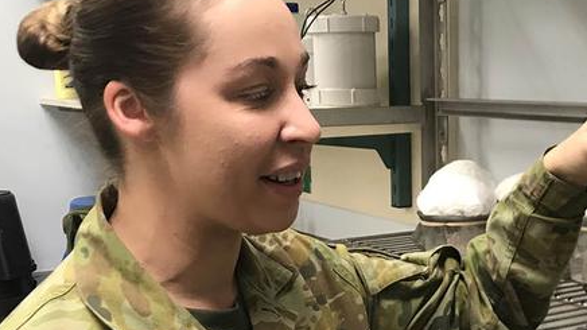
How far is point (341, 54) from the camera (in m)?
2.018
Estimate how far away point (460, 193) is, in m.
1.548
